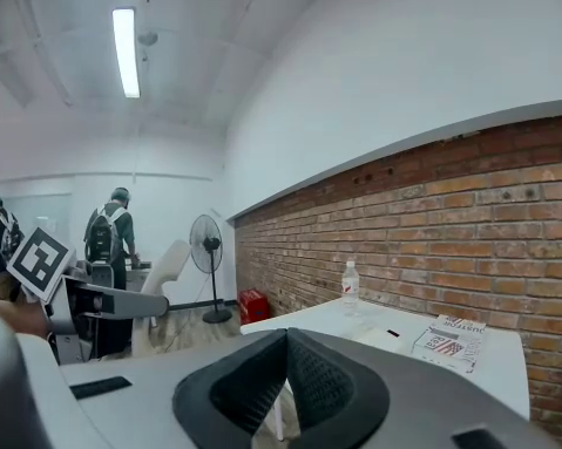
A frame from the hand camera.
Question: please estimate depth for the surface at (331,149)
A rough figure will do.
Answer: Approx. 88 cm

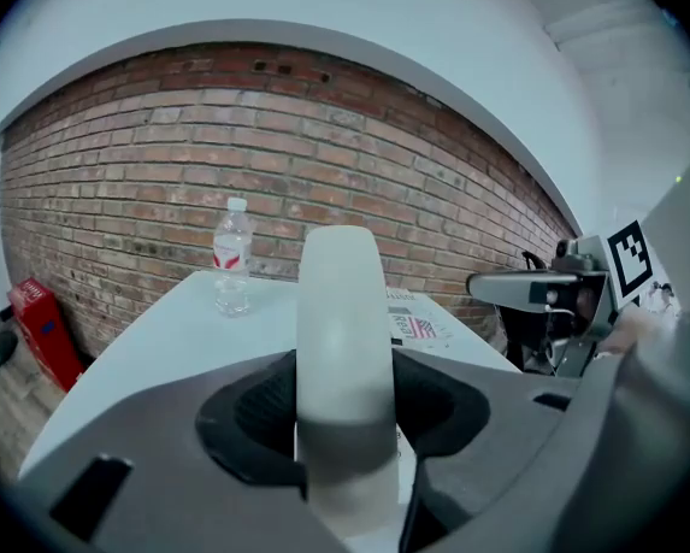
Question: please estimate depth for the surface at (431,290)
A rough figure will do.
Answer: Approx. 72 cm

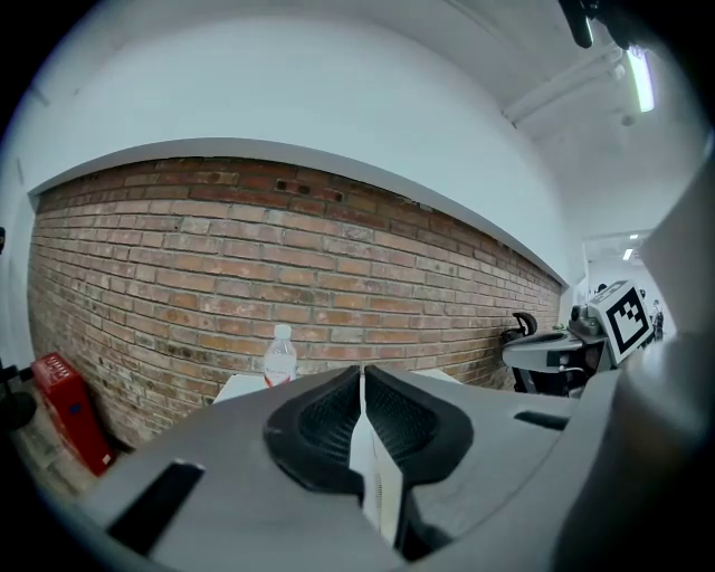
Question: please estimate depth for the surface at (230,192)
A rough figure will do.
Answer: Approx. 43 cm

